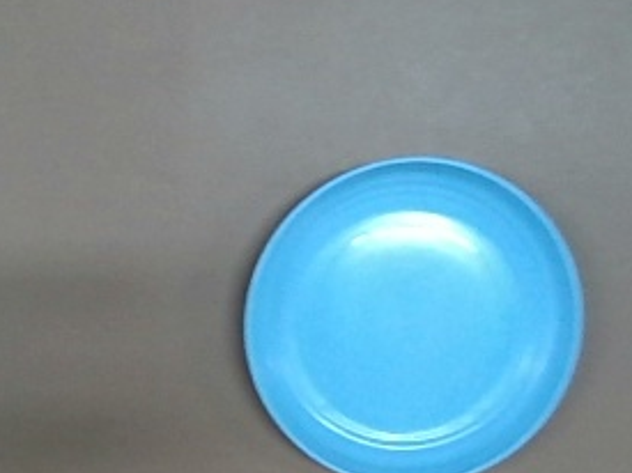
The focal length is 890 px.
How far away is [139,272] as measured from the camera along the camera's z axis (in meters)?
0.536

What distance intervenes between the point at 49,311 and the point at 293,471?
7.16 inches

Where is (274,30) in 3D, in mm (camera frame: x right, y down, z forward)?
(-25, -118, 531)

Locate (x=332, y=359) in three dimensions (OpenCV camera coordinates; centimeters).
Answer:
(0.9, 7.6, 54.3)

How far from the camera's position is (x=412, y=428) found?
54.8 cm

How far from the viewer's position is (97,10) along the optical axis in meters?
0.523

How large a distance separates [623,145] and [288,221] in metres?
0.205

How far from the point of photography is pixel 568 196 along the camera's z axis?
1.799 ft

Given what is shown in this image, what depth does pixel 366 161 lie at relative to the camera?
53.9cm

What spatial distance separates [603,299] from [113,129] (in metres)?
0.312

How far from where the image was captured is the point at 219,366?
0.543 meters

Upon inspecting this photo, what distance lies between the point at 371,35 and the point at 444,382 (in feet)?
0.692

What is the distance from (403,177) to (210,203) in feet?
0.376

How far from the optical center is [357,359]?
0.544 m

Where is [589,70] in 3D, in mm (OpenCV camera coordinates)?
(158, -95, 543)

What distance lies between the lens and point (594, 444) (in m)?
0.561

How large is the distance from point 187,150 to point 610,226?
0.257 m

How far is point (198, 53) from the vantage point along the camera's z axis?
52.9cm

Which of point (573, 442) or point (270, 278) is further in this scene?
point (573, 442)
